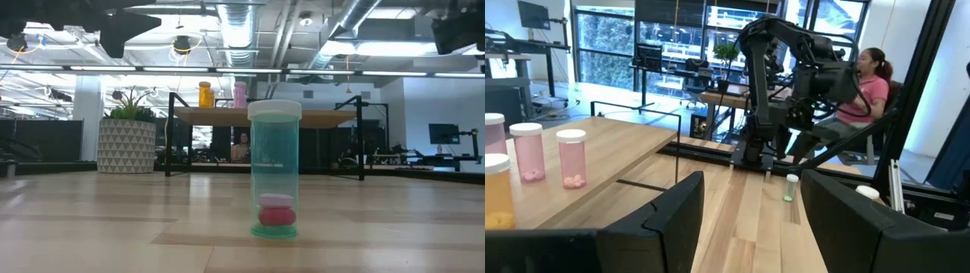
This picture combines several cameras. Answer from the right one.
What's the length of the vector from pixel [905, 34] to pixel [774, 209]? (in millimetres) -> It's about 4147mm.
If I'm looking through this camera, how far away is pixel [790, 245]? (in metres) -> It's roughly 0.443m from the lens.
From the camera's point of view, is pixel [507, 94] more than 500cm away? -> No.
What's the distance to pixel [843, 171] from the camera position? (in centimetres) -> I'd estimate 76.4cm.
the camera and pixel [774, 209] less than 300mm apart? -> No.
